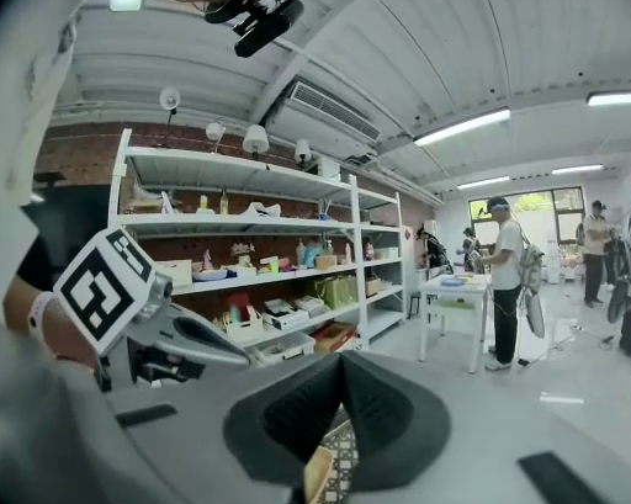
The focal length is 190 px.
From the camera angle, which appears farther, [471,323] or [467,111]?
[471,323]

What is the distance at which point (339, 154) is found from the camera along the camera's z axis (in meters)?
2.462

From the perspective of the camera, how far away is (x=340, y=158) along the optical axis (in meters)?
2.565

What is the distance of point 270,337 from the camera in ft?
4.236

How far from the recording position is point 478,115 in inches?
50.58

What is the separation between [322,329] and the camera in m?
2.055

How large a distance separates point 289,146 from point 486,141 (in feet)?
10.452

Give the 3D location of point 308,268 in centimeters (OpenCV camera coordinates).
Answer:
(-5.9, 13.6, 158.5)

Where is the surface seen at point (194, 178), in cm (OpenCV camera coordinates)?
(-102.7, -61.8, 140.2)

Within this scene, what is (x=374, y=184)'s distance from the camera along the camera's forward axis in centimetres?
333.3

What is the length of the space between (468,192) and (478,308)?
4849 millimetres

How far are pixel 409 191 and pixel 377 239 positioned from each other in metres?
1.925

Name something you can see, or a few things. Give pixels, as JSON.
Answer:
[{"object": "container", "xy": [316, 476]}]

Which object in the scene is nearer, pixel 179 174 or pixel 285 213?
pixel 179 174

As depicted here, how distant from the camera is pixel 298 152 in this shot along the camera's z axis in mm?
1645

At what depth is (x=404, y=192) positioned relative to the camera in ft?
12.961

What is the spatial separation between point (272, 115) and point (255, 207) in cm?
119.1

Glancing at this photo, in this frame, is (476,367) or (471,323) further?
(471,323)
